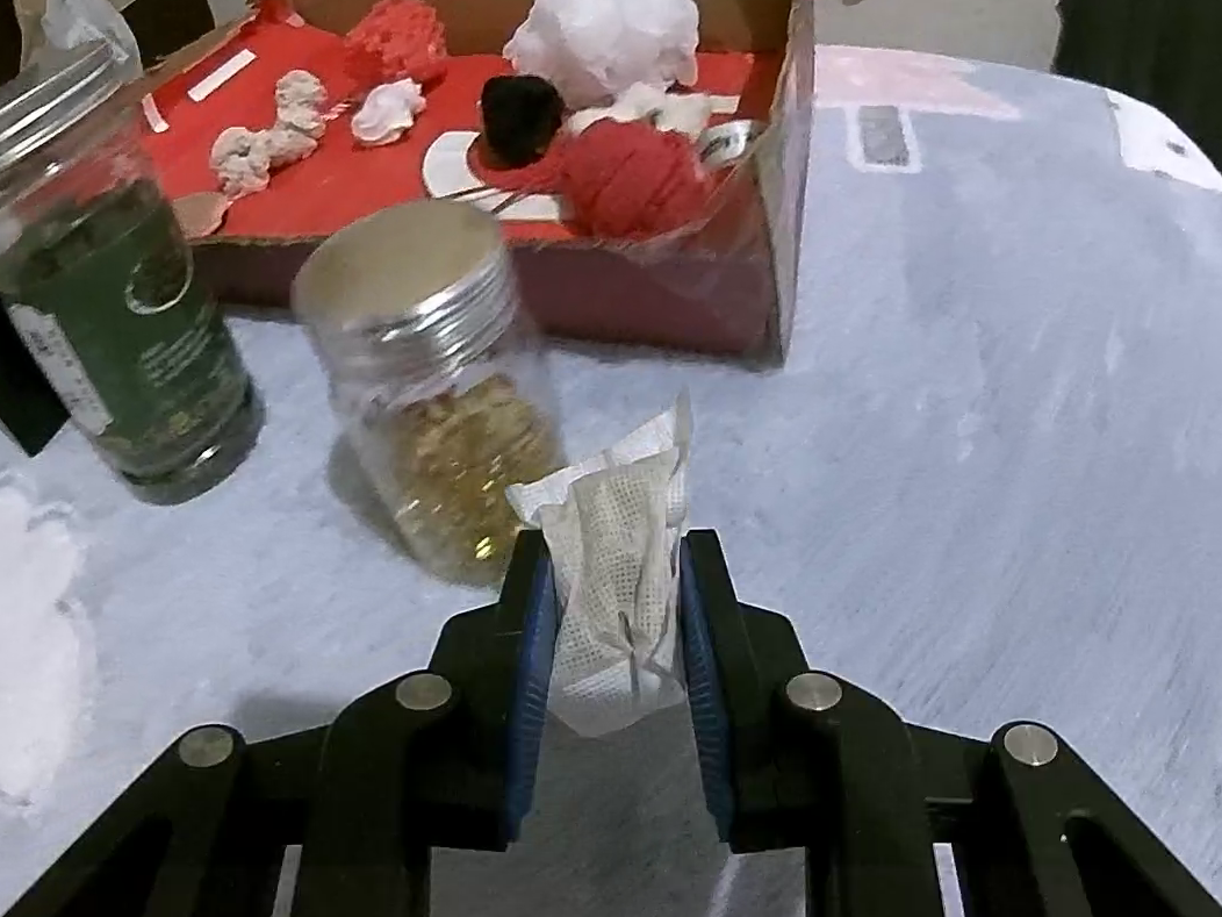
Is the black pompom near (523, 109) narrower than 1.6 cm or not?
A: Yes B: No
B: No
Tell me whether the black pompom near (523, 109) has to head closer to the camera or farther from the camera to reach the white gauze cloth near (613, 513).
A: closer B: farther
A: closer
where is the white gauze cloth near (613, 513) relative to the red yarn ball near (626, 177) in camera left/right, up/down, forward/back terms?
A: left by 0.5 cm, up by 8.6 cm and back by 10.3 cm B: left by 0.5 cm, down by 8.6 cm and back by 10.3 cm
B: left by 0.5 cm, down by 8.6 cm and back by 10.3 cm
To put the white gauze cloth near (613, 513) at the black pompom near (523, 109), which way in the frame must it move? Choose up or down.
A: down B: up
B: up
